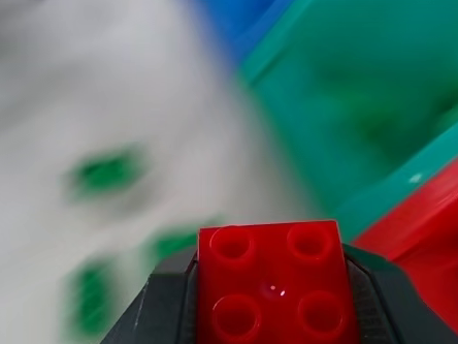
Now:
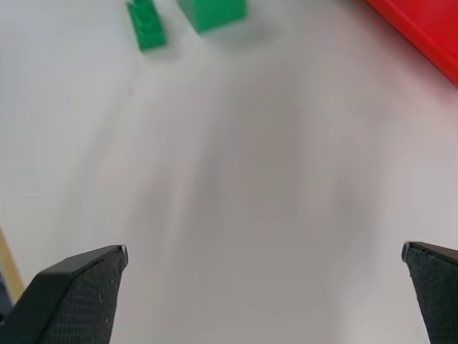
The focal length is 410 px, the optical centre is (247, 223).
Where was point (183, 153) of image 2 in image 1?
out of view
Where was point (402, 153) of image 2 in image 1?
out of view
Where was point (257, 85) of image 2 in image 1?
out of view
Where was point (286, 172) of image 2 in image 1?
out of view
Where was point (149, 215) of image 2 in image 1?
out of view
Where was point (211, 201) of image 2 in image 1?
out of view
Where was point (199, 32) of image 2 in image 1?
hidden
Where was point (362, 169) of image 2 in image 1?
out of view
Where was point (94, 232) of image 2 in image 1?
out of view
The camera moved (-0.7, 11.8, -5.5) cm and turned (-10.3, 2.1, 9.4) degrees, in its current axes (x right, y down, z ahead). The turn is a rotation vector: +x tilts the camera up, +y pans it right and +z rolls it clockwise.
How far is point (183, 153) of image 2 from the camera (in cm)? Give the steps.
Match in image 1: out of view, so can't triangulate
Depth ≈ 21.6 cm
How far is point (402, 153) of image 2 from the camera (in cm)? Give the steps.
Match in image 1: out of view, so can't triangulate
Depth ≈ 21.2 cm
